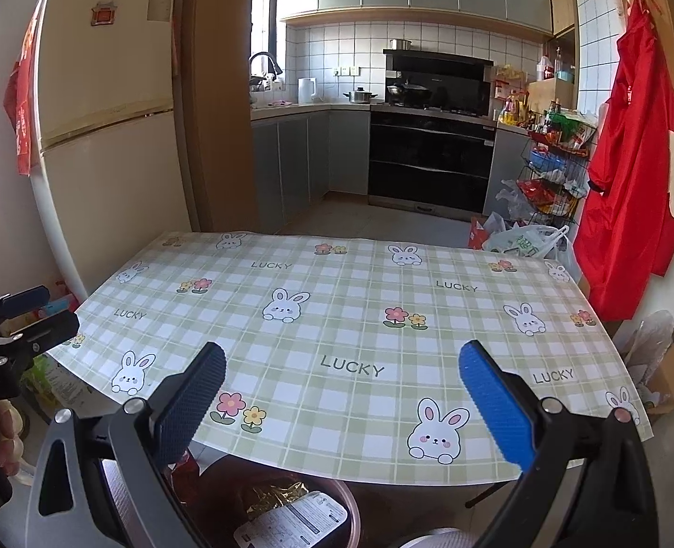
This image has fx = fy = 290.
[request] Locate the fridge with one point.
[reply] (105, 149)
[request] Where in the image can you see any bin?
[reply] (342, 515)
